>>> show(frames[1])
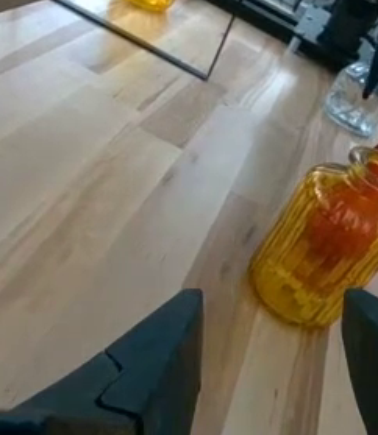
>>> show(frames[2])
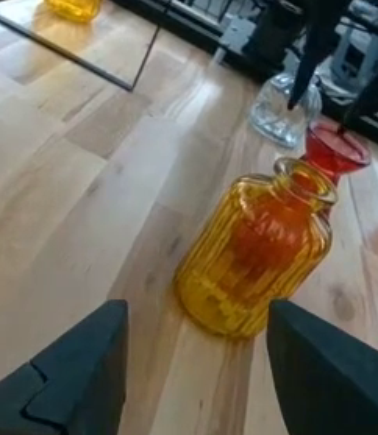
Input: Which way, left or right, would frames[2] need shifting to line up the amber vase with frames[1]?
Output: right
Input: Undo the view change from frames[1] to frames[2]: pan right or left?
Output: left
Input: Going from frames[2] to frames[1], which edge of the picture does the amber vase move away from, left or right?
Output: left
